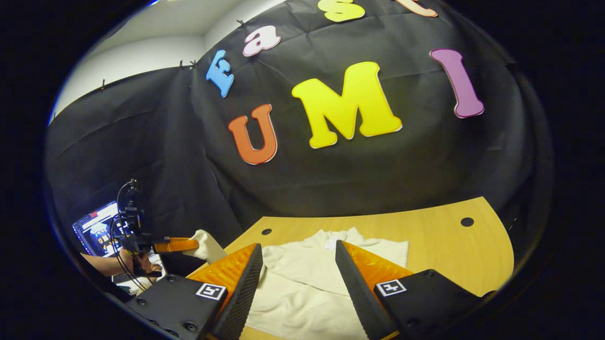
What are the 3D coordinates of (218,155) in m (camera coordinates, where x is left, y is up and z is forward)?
(0.519, 0.105, 0.972)

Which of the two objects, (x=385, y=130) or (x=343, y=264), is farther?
(x=385, y=130)

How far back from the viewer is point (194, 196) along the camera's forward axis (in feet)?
3.032

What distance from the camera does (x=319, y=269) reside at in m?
0.432

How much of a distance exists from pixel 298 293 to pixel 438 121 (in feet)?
2.517

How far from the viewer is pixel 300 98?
2.138ft

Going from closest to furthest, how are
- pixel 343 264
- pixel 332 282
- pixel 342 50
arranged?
pixel 343 264 → pixel 332 282 → pixel 342 50

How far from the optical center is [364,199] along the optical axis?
0.679m

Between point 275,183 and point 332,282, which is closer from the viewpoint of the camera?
point 332,282

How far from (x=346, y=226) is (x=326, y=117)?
1.636 feet

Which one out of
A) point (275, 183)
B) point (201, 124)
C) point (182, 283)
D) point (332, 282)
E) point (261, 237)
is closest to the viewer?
point (182, 283)

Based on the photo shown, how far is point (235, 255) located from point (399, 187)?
25.64 inches

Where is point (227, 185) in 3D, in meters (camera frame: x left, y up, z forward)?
(0.485, -0.115, 1.036)

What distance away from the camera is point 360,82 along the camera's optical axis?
52.8 centimetres

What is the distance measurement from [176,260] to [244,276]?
1352 millimetres

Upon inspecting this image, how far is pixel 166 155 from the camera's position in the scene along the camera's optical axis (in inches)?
32.32

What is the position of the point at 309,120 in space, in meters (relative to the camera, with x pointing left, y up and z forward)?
(-0.029, 0.229, 0.668)

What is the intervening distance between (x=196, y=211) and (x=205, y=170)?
0.312 metres

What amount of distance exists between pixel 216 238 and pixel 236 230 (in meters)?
0.159

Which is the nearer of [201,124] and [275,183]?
[275,183]

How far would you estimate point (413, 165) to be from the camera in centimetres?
54.7

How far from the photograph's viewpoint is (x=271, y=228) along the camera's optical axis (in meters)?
0.806

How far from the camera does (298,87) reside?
63.9cm
